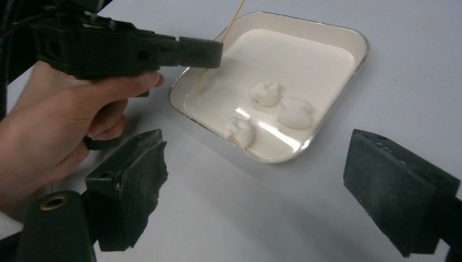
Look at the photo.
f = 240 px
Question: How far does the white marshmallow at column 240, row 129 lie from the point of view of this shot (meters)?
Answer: Roughly 0.195 m.

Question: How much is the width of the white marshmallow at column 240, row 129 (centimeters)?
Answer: Around 2.5 cm across.

